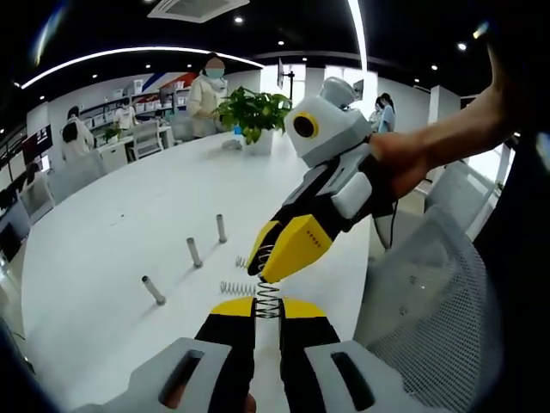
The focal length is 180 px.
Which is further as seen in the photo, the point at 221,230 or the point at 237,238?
the point at 237,238

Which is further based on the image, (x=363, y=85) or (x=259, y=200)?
(x=363, y=85)

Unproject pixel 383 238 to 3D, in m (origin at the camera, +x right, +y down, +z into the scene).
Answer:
(0.564, 0.123, 0.773)

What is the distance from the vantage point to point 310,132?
0.508ft

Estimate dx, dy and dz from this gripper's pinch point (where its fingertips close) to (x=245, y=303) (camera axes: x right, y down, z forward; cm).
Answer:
(-1.8, -0.7, -2.0)

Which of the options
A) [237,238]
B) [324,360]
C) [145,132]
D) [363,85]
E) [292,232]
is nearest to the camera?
[324,360]

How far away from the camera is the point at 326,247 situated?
0.11 metres

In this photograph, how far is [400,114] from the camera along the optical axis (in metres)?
3.49

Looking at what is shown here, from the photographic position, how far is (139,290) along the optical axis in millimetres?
224

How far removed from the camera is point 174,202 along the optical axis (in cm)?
45.5

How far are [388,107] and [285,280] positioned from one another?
326.6 cm

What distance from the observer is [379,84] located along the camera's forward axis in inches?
134.58

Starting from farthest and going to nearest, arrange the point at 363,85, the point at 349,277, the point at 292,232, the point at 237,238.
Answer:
1. the point at 363,85
2. the point at 237,238
3. the point at 349,277
4. the point at 292,232

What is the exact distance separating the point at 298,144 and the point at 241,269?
0.21m

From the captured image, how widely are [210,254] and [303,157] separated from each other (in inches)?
9.14

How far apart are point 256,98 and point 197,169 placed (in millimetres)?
405

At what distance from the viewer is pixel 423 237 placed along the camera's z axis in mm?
195

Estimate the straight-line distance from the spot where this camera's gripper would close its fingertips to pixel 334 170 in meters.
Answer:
0.12

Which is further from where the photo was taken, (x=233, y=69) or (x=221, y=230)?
(x=233, y=69)

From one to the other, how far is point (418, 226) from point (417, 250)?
39 millimetres

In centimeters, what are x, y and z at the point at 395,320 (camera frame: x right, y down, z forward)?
(17.5, 14.8, 17.6)

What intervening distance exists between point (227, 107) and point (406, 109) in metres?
5.30

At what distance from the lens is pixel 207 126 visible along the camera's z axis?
1.41 meters

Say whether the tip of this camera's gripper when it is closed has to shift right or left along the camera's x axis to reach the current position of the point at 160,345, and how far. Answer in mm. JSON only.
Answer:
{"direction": "left", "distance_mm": 148}

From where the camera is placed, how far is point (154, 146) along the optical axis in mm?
2442

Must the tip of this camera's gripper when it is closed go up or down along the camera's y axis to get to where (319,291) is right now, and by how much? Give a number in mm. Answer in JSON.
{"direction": "down", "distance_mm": 59}

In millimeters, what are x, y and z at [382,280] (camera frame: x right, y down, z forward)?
(185, 110, 243)
